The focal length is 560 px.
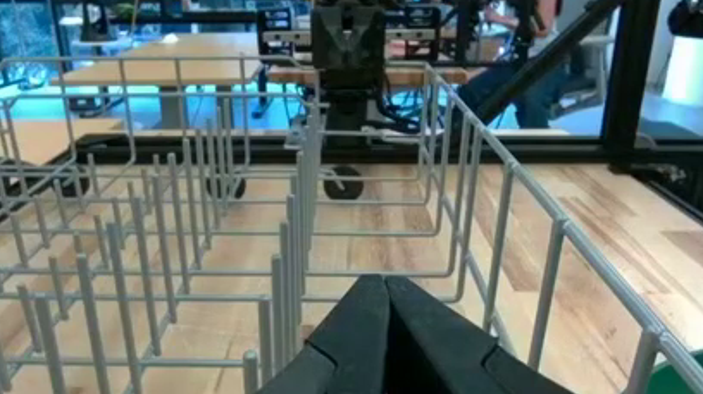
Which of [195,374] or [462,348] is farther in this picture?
[195,374]

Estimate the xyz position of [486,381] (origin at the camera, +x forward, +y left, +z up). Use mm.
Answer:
(65, -16, -21)

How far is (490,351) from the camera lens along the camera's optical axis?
0.239 feet

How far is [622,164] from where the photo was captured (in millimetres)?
778

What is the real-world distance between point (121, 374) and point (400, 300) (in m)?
0.294

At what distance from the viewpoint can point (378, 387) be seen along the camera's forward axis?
0.064 meters

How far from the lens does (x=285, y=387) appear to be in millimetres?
62

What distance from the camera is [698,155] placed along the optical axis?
0.775 metres

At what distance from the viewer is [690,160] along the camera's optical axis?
778mm

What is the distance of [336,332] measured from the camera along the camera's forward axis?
0.078 meters

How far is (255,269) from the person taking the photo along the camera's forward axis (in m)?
0.439

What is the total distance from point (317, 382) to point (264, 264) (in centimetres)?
39.5

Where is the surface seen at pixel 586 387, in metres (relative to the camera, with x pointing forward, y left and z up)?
(0.334, -0.140, -0.114)

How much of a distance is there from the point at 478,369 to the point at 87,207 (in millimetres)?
532

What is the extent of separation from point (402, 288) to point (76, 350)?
12.64 inches

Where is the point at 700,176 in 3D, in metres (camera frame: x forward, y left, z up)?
(0.787, -0.485, 0.028)

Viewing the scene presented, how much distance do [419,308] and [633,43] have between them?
0.745m

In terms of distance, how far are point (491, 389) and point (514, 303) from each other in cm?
35.2

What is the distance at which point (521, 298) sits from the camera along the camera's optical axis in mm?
403
